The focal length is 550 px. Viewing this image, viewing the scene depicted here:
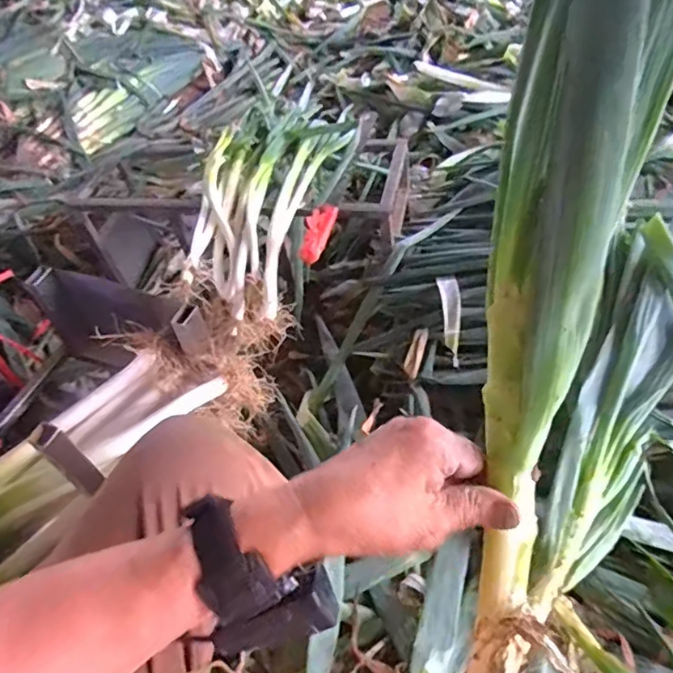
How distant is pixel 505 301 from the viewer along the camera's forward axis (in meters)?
0.321

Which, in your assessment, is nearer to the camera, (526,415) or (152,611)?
(152,611)

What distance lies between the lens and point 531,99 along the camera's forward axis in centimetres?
33.0

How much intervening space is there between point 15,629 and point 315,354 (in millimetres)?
856

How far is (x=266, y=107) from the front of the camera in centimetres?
113.0

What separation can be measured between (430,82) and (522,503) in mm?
1478

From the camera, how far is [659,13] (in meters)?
0.291

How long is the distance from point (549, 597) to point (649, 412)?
276mm

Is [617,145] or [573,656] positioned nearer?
[617,145]

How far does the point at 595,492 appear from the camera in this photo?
2.146ft

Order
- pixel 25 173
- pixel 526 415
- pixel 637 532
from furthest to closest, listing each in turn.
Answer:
pixel 25 173
pixel 637 532
pixel 526 415

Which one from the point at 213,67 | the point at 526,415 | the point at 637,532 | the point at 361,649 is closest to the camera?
the point at 526,415

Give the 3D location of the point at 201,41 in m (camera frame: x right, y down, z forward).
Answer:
(-0.454, -0.993, 1.869)

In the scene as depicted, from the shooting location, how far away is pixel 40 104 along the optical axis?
1699mm

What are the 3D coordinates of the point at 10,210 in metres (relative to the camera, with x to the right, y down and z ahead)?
(-0.890, -0.344, 1.517)

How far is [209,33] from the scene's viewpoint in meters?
1.929

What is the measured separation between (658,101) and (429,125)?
4.129ft

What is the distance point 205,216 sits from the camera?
3.174 ft

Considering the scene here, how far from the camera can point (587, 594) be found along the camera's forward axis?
0.672 metres

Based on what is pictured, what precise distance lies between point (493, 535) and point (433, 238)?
2.487ft

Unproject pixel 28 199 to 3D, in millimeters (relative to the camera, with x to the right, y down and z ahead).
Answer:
(-853, -380, 1539)

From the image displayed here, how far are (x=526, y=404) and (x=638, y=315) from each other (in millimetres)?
538

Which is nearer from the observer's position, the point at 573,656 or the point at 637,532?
the point at 573,656
